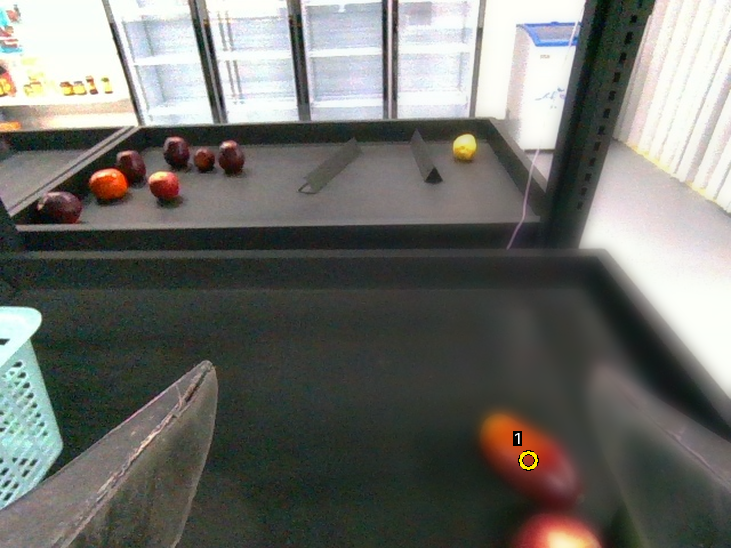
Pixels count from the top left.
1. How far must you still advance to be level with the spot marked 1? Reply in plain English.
Around 24.2 centimeters forward.
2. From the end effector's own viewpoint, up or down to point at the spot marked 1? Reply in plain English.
Down from the camera's view.
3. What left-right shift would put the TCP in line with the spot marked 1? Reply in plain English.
About 16.3 centimeters right, I think.
